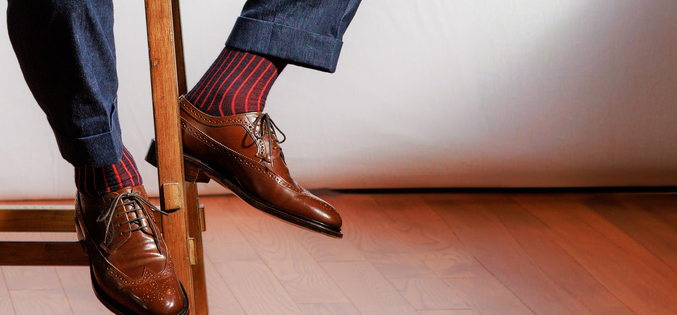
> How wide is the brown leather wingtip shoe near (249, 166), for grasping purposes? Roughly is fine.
It measures about 11 cm.
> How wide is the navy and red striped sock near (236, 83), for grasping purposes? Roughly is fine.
It measures about 9 cm.
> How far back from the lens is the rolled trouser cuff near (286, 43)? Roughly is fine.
123 cm.
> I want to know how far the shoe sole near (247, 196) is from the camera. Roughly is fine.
Approximately 124 cm.
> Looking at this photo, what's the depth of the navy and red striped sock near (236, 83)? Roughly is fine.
Looks like 126 cm.
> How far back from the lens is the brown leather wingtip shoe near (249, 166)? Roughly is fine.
About 124 cm from the camera.
